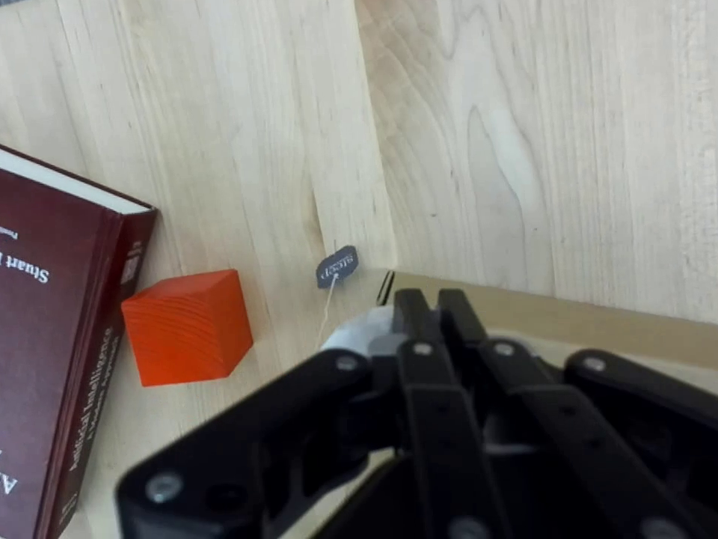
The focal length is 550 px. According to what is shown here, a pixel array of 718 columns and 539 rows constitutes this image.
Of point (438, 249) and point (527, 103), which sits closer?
point (527, 103)

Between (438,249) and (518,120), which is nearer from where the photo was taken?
(518,120)

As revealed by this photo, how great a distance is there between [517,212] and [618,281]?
0.07 m

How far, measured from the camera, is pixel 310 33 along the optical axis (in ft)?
0.98

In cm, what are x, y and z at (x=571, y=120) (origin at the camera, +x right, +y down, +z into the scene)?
(11.2, -7.9, 29.6)

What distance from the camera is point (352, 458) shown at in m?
0.12

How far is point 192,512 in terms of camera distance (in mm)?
81

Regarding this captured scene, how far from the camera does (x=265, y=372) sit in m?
0.35

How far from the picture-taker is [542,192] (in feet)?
1.00

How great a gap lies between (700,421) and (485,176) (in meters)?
0.22

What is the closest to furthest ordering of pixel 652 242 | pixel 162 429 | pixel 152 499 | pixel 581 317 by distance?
pixel 152 499, pixel 581 317, pixel 652 242, pixel 162 429

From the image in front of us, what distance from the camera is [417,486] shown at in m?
0.08

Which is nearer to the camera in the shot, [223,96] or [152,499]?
[152,499]

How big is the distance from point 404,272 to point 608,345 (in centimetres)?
11.9

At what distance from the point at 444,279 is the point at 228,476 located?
0.804ft

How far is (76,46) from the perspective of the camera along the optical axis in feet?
1.03

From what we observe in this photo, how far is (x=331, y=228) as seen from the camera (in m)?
0.32

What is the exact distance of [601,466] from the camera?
0.277ft

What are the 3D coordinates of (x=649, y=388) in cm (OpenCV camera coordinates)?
(5.9, 2.4, 11.4)

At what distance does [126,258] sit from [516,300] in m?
0.22

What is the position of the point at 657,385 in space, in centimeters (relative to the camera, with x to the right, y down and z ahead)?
(6.1, 2.4, 11.5)

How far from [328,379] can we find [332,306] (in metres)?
0.22

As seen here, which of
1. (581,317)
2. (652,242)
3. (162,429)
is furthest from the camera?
(162,429)
